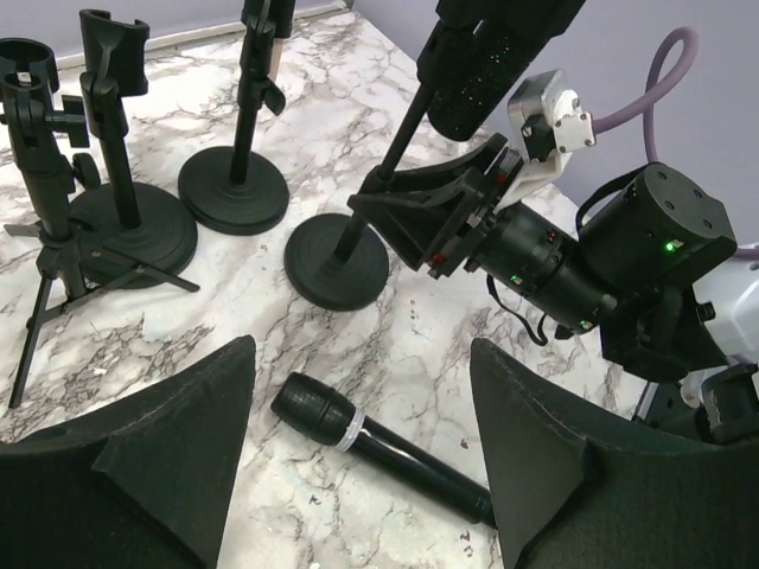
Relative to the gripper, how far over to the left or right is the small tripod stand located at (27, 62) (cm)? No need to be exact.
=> 19 cm left
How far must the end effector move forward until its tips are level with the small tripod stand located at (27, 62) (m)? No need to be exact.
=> 0.18 m
